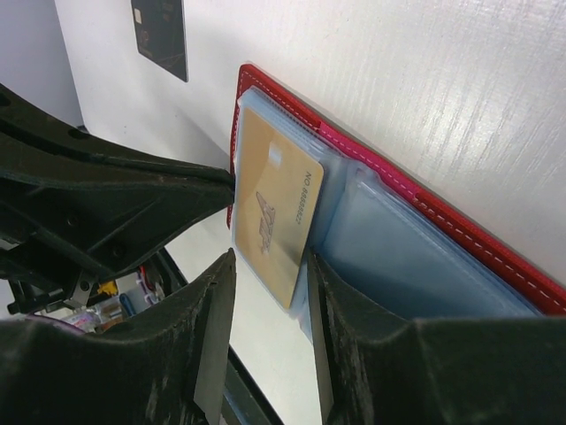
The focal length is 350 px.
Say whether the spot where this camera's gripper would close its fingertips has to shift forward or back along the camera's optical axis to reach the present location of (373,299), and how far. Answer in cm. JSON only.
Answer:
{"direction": "back", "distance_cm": 2.6}

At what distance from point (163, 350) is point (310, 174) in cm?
8.1

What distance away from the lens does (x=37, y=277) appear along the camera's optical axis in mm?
169

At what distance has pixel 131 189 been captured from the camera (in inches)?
6.69

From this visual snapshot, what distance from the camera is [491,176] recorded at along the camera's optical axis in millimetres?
88

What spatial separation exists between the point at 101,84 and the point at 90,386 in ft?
1.393

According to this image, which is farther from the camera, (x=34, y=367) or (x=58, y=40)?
(x=58, y=40)

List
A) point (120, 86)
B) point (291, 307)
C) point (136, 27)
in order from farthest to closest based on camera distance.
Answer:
1. point (120, 86)
2. point (136, 27)
3. point (291, 307)

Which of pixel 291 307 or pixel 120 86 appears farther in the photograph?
pixel 120 86

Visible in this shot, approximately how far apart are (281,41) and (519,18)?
0.275ft

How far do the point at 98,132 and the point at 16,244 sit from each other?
38.3cm

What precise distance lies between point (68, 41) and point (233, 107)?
0.431m

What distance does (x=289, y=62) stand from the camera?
134 millimetres

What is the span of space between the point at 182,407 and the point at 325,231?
0.080 metres

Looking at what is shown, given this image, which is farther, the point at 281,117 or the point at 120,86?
the point at 120,86

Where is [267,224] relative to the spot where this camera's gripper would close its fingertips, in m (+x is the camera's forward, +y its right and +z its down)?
(0.013, -0.002, -0.015)

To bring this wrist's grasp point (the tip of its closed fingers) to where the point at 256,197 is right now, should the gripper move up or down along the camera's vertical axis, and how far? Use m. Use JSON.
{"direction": "up", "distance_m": 0.028}

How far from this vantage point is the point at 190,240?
0.301m

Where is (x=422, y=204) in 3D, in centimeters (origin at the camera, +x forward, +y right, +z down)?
(10.2, 4.0, -0.3)

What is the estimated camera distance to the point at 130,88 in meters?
0.307

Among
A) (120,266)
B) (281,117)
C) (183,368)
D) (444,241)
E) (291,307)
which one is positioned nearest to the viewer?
(183,368)

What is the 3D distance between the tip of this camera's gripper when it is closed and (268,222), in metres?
0.020

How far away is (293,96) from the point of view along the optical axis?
0.136m

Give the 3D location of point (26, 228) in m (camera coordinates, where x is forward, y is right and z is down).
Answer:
(0.155, -0.117, 0.006)

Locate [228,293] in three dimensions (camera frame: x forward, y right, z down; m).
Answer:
(0.128, -0.021, 0.029)

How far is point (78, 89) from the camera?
0.516m

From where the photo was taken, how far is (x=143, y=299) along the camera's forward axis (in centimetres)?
61.3
